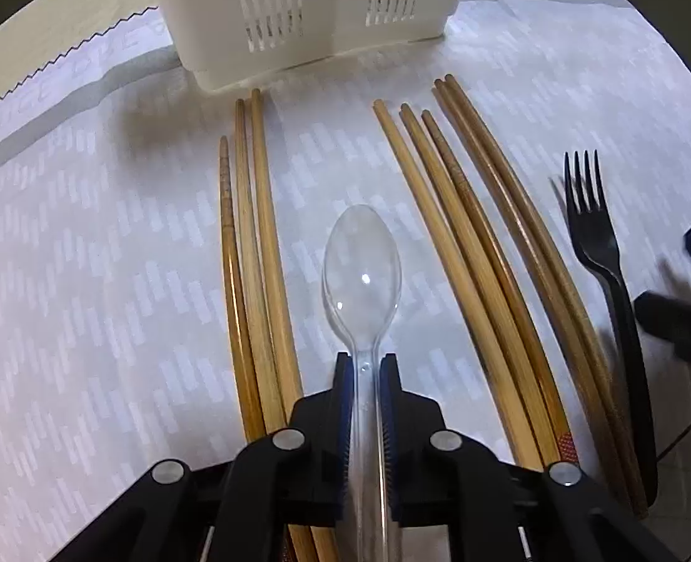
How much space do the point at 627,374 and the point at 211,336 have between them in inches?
6.74

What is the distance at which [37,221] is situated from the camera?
143 millimetres

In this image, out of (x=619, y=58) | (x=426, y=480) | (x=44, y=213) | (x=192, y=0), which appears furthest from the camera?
(x=619, y=58)

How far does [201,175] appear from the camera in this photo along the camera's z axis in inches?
5.85

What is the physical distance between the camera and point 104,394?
12.6 centimetres

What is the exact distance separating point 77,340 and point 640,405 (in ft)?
0.794

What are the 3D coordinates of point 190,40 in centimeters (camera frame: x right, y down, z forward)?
(-6.4, -9.6, 12.4)

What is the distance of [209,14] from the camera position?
114 millimetres

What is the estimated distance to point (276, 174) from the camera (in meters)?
0.149

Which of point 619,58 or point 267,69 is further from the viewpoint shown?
point 619,58

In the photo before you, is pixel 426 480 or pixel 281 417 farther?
pixel 281 417

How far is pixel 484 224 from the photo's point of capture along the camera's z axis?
144mm

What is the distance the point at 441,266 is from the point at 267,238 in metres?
0.066

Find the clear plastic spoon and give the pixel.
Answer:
(362, 261)

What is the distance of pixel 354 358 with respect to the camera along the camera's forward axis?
0.426ft

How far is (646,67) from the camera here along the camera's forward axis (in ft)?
0.602

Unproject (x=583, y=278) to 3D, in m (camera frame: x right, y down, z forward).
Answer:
(0.101, -0.001, 0.142)

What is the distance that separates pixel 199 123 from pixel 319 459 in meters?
0.147
